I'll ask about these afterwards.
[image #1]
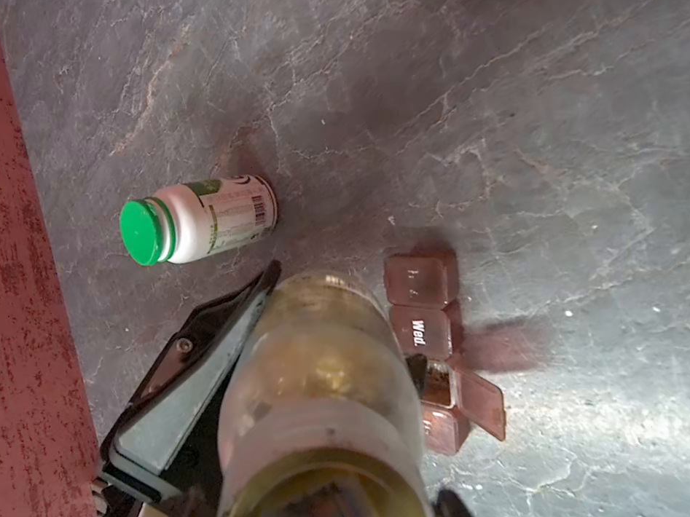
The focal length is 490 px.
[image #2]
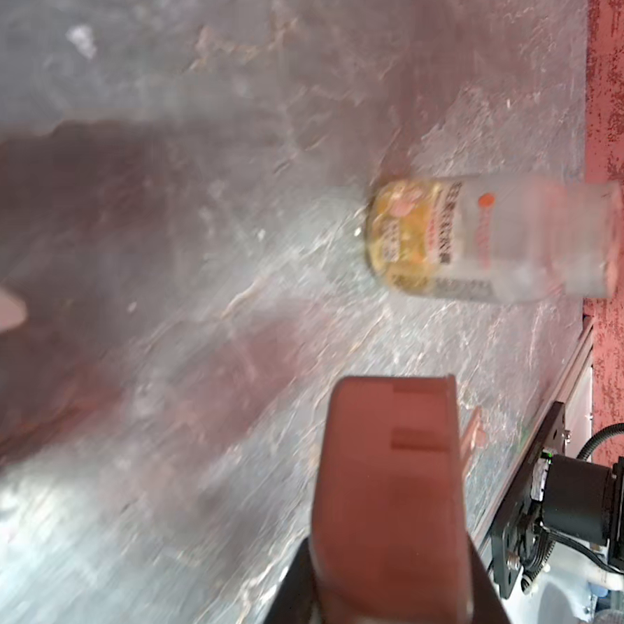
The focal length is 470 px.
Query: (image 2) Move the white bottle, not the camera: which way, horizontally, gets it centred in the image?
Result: left
